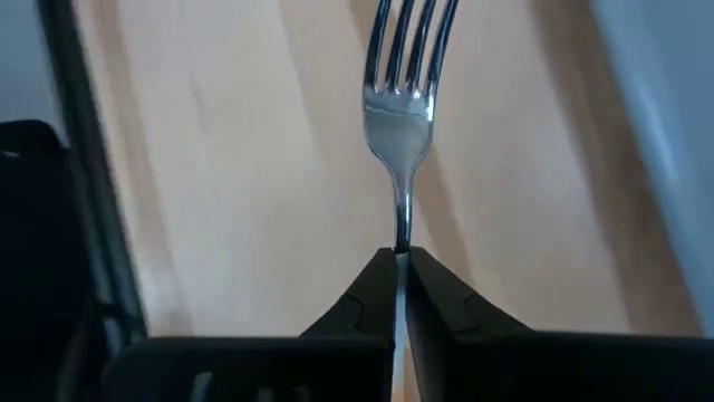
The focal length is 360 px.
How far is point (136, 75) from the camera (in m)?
0.131
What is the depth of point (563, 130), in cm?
9.9
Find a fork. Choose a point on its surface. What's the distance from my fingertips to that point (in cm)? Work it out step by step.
Where the fingertips would meet: at (397, 267), depth ≈ 10.9 cm
Fork: at (397, 105), depth ≈ 10.5 cm
Ahead = object depth − fingertip depth = 10.5 − 10.9 = -0.4 cm
Right of the fingertips ≈ 0.0 cm
Down from the fingertips ≈ -4.7 cm
Straight-line distance = √(ahead² + right² + down²) = √((-0.4)² + 0.0² + (-4.7)²) = 4.7 cm
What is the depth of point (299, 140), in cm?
11.7
